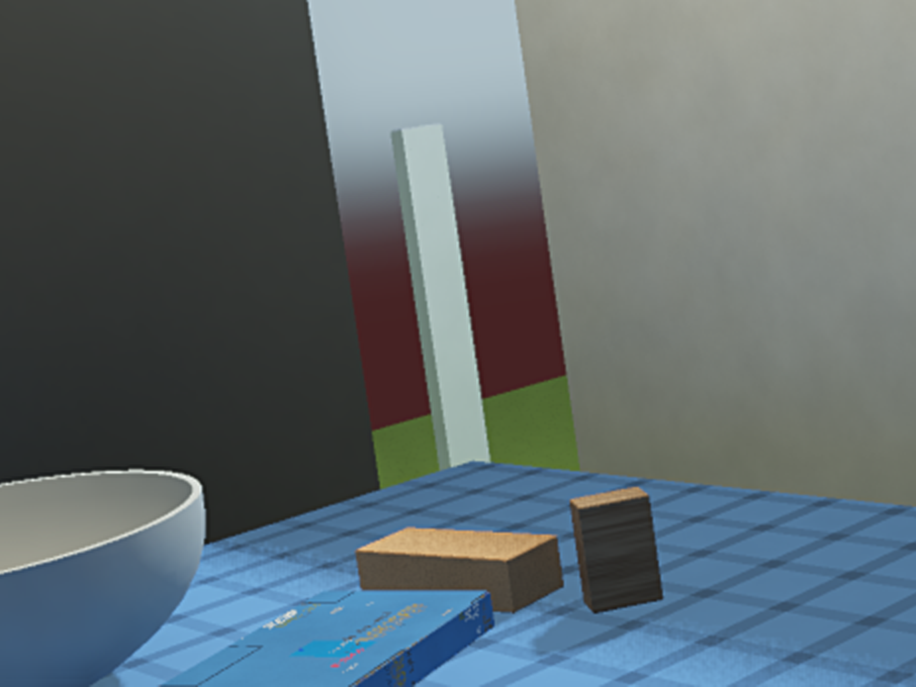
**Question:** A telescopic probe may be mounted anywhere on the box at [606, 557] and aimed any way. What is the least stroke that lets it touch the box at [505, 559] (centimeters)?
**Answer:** 3.2 cm

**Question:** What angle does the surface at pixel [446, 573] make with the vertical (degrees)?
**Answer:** 0 deg

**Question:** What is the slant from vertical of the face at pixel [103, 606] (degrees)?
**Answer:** 18 deg

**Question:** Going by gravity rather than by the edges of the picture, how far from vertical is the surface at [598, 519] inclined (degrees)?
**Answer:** 0 deg

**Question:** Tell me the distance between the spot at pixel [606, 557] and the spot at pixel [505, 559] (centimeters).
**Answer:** 6.2 cm

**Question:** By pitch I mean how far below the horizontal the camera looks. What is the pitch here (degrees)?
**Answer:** 8 deg

